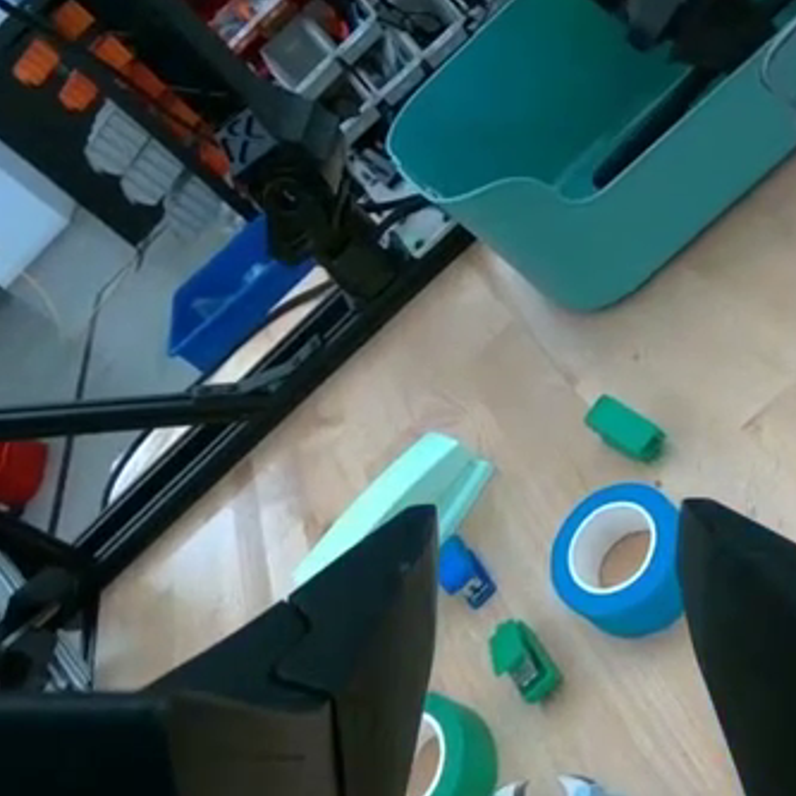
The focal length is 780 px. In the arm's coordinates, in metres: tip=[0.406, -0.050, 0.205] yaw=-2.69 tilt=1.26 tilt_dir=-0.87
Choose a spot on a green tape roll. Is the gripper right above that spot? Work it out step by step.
Green tape roll: at (445, 761)
Where the gripper would land: right of the picture
Offset right in the picture ≈ -0.169 m
Offset up in the picture ≈ 0.064 m
Picture right, in the arm's axes = (cos(yaw), sin(yaw)) = (cos(-2.69), sin(-2.69)) = (-0.900, -0.436)
Picture up, in the arm's axes = (-sin(yaw), cos(yaw)) = (0.436, -0.900)
Move = offset right · picture right + offset up · picture up = -0.169 · (-0.900, -0.436) + 0.064 · (0.436, -0.900) = (0.180, 0.016) m
Goal = tip + move = (0.406, -0.050) + (0.180, 0.016) = (0.586, -0.034) m
Length of the move = √(0.180² + 0.016²) = 0.181 m
Lined up (within 0.02 m)? 0.181 ≥ 0.02, so no
